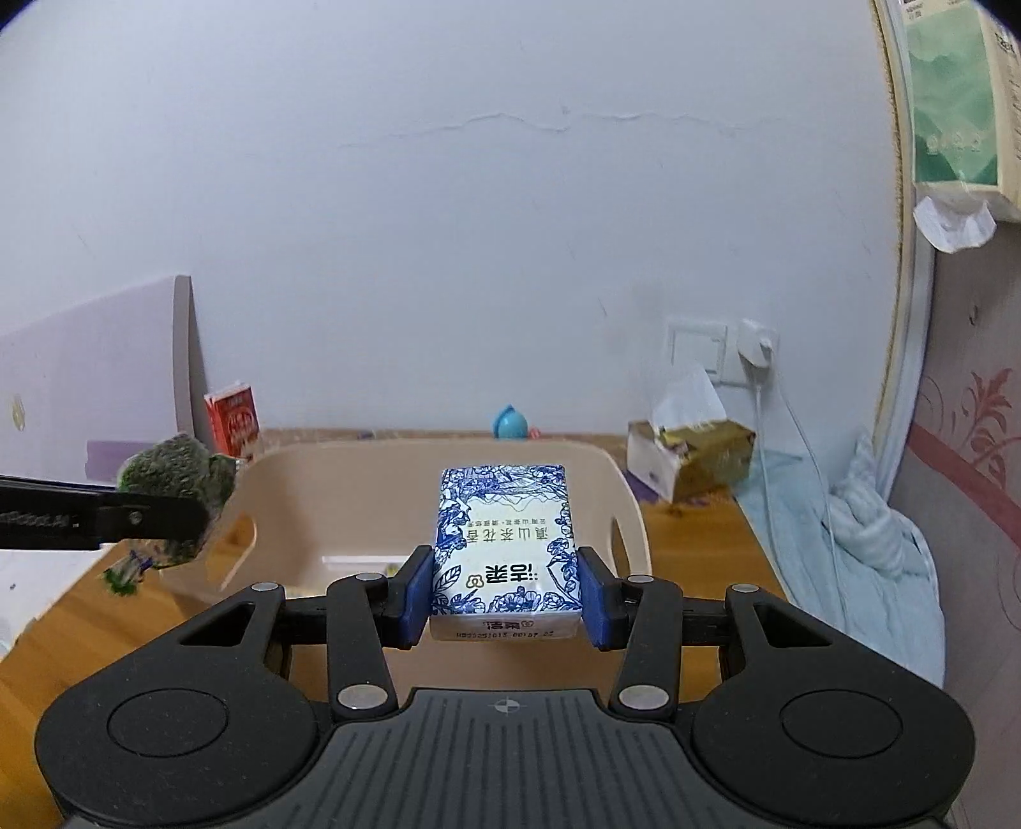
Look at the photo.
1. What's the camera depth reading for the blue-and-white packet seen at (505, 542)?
13.7 centimetres.
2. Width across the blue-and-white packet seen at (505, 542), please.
4.1 centimetres.
